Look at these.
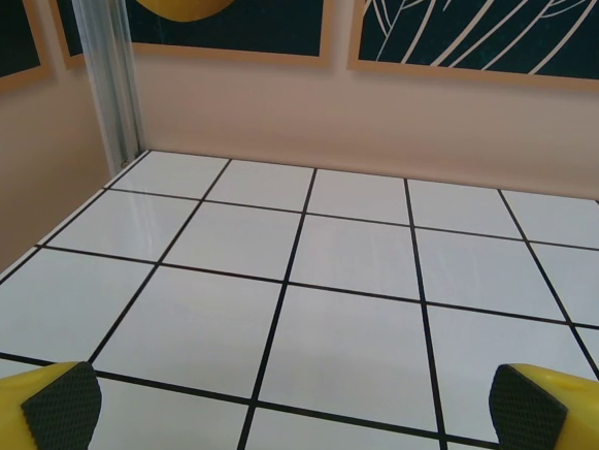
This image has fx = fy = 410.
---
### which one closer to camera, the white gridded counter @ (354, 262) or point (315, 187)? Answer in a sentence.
I'd say the white gridded counter @ (354, 262).

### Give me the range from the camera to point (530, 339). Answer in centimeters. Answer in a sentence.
I'd estimate 26.9 centimetres.

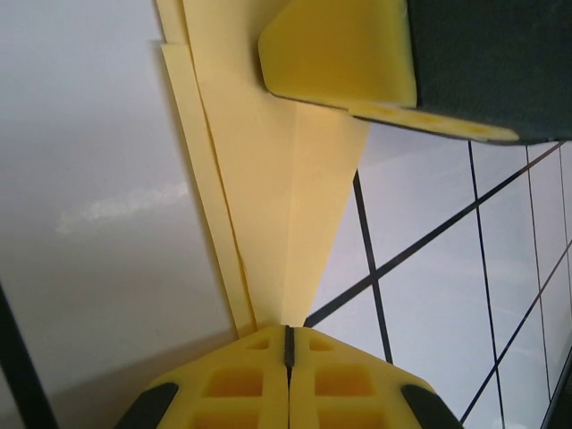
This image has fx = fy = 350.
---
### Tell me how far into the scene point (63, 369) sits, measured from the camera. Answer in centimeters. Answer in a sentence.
Point (63, 369) sits about 6.4 centimetres away.

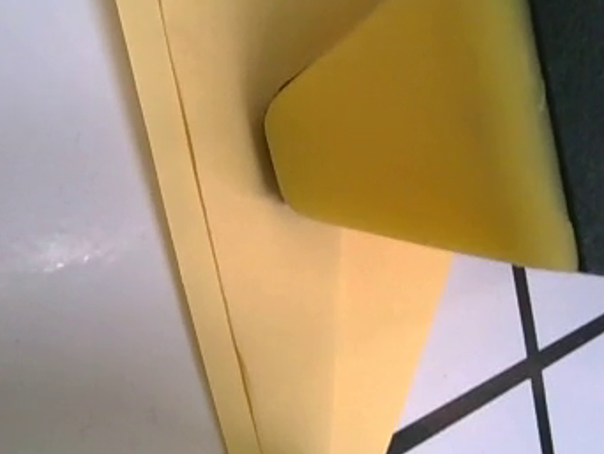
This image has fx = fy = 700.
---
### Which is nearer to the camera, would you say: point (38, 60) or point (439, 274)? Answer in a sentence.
It looks like point (38, 60) is nearer.

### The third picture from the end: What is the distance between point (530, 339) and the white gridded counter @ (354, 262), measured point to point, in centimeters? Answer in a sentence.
They're about 13.1 centimetres apart.

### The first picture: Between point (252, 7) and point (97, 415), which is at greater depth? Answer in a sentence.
That would be point (252, 7).

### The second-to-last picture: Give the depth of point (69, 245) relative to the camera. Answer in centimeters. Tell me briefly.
About 6.5 centimetres from the camera.

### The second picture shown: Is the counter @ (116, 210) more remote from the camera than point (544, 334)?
no

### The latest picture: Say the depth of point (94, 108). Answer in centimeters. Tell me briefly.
Somewhere near 8.1 centimetres.

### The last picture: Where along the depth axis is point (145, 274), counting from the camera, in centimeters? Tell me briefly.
Depth: 8.3 centimetres.

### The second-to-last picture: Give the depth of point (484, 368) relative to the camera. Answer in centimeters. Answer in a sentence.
It's about 19.7 centimetres away.

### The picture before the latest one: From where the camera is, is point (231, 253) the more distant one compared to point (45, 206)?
yes

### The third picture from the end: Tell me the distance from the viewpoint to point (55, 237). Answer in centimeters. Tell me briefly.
33.3 centimetres from the camera.

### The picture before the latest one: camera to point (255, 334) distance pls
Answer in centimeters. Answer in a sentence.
It's roughly 8.4 centimetres from the lens.

